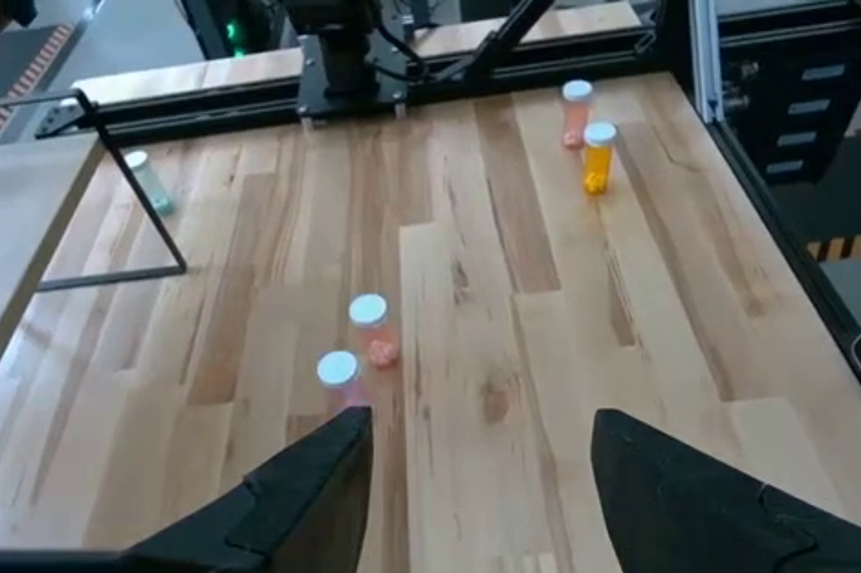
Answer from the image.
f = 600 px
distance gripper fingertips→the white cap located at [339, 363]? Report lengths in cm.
Around 28.7 centimeters to the white cap located at [339, 363].

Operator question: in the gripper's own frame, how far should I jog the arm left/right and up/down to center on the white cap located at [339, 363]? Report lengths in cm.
To center the white cap located at [339, 363] on the tool axis, the gripper moves 7.6 centimeters to the left and 9.4 centimeters down.

